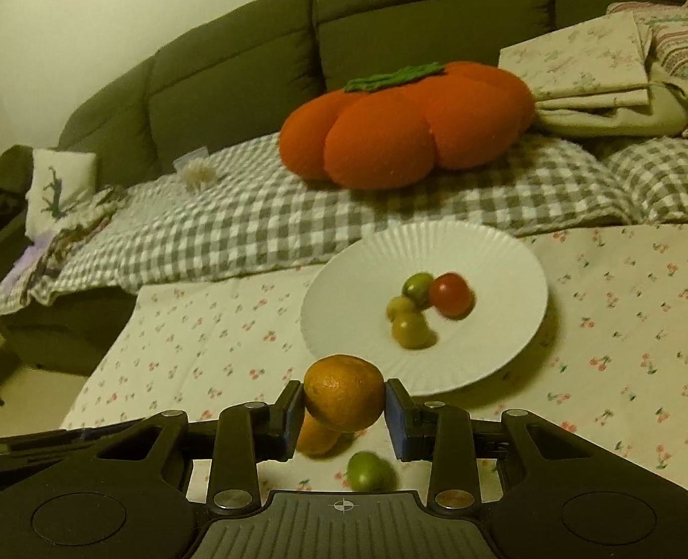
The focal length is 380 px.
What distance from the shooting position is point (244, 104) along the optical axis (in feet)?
2.917

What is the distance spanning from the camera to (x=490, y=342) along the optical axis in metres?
0.266

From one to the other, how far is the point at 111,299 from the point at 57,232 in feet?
1.676

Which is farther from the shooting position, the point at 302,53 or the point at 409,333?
the point at 302,53

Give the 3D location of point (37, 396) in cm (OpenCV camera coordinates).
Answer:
(-110.3, 40.1, 97.9)

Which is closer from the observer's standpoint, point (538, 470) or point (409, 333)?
point (538, 470)

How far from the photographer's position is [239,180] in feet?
2.012

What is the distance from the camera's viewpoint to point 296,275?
446mm

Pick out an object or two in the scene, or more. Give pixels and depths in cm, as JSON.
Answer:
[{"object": "green fruit", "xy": [366, 472], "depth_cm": 21.2}]

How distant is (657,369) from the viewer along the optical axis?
0.679 feet

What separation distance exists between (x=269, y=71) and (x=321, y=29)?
0.562 ft

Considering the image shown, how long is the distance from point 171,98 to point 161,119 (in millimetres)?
75

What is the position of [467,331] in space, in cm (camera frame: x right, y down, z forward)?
(10.1, 4.2, 29.6)

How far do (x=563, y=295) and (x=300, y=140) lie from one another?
341mm

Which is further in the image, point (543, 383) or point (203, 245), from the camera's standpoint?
point (203, 245)

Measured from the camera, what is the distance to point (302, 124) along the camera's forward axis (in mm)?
446

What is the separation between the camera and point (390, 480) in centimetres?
22.3

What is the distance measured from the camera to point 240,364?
14.11 inches
